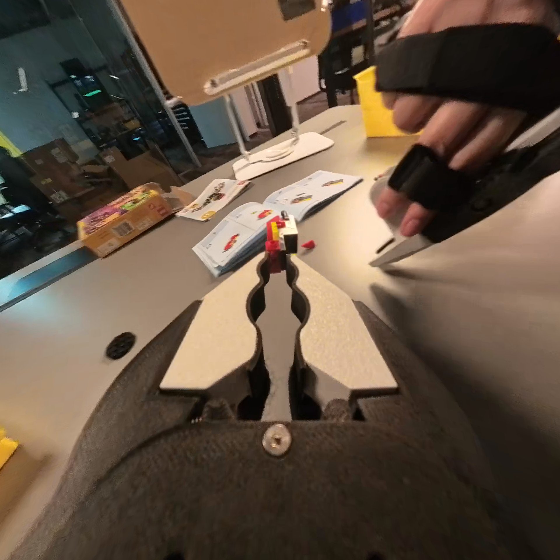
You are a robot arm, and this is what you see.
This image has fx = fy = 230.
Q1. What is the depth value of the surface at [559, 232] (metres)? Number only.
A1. 0.199

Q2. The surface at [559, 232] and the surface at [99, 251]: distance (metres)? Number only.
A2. 0.612

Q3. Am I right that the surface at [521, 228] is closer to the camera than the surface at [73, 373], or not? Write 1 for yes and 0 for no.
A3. 1

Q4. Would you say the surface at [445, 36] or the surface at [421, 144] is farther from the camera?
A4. surface at [421, 144]

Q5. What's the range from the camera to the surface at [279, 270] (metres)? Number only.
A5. 0.147

